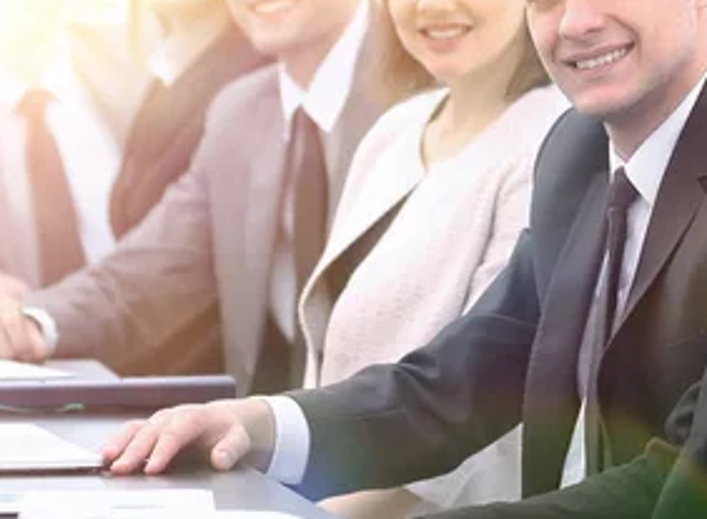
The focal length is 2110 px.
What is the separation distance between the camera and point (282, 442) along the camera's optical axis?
234 cm

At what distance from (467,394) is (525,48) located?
3.79 feet

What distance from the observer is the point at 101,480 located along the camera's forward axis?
2.07m

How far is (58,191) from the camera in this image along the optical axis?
5546 mm

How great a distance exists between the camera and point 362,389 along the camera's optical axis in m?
2.51

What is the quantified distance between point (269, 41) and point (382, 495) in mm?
1833

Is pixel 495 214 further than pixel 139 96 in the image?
No

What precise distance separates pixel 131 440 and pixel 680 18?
988 millimetres

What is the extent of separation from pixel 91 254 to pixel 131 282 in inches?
21.0

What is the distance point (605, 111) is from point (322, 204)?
2.11 meters

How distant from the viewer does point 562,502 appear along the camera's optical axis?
85.3 inches

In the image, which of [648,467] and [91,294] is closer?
[648,467]

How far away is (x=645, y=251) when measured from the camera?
8.10 feet

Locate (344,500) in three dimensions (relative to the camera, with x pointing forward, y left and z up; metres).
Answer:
(3.42, 0.01, -0.39)

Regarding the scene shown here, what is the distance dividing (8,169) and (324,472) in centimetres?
336

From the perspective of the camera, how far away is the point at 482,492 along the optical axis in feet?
10.5

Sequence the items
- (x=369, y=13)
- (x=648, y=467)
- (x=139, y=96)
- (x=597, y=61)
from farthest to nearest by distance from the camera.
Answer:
1. (x=139, y=96)
2. (x=369, y=13)
3. (x=597, y=61)
4. (x=648, y=467)

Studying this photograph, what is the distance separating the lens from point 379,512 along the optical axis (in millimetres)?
3349

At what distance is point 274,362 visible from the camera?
491cm

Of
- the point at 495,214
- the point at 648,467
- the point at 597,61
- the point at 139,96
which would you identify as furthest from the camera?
the point at 139,96

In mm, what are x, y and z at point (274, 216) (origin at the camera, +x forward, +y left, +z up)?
(4836, 180, 97)

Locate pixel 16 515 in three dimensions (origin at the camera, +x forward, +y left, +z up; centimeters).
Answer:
(181, 28, -22)

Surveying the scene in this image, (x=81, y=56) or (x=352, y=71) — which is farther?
(x=81, y=56)
